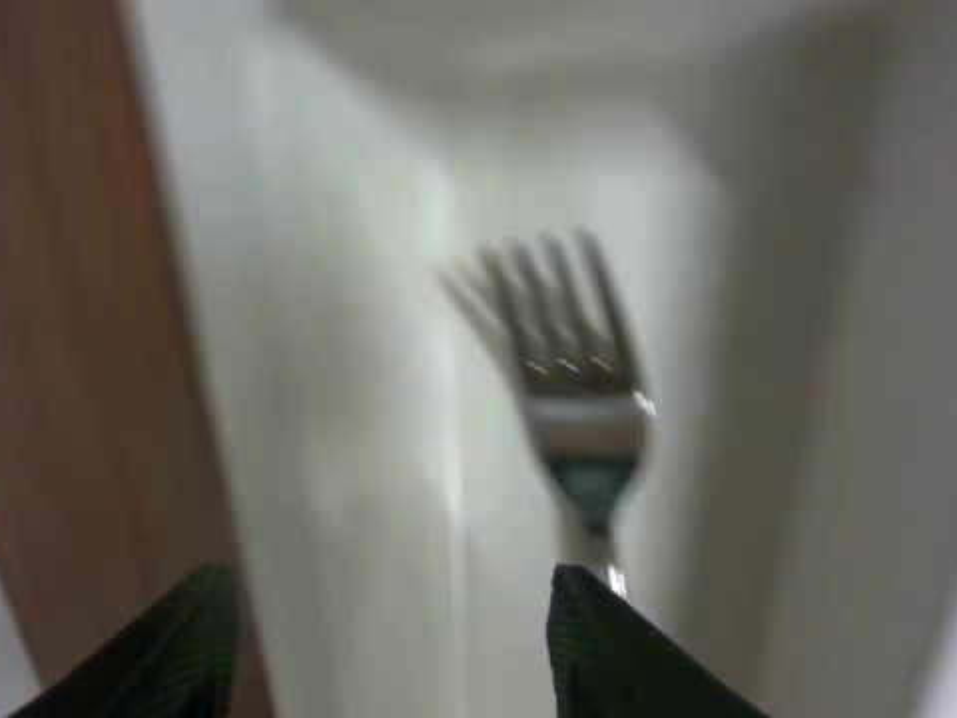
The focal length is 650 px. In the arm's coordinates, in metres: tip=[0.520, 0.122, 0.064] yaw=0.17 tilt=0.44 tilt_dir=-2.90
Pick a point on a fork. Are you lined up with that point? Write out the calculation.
Fork: pixel (587, 405)
Where the gripper would land: (508, 393)
Error right in the image ≈ 0.017 m
Error up in the image ≈ 0.001 m
Image right, in the arm's axes = (cos(yaw), sin(yaw)) = (cos(0.17), sin(0.17)) = (0.986, 0.169)
Image up, in the arm's axes = (-sin(yaw), cos(yaw)) = (-0.169, 0.986)
Move = error right × image right + error up × image up = 0.017 × (0.986, 0.169) + 0.001 × (-0.169, 0.986) = (0.017, 0.004) m
Goal = tip + move = (0.520, 0.122) + (0.017, 0.004) = (0.537, 0.126) m
Distance to move = √(0.017² + 0.004²) = 0.017 m
Lined up (within 0.02 m)? 0.017 < 0.02, so yes
